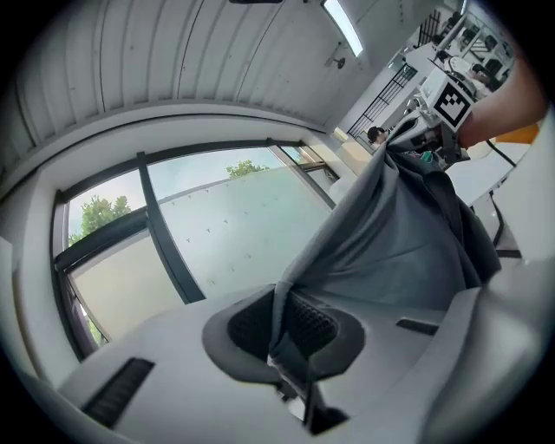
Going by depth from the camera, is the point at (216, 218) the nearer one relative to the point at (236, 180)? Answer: yes
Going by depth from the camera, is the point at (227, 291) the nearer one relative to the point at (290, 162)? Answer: yes
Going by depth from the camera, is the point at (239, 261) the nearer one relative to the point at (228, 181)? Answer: yes
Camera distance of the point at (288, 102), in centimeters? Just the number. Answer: 174.6
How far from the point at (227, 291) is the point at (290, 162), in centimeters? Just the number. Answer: 168.9
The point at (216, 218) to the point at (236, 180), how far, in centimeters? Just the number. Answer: 46.6
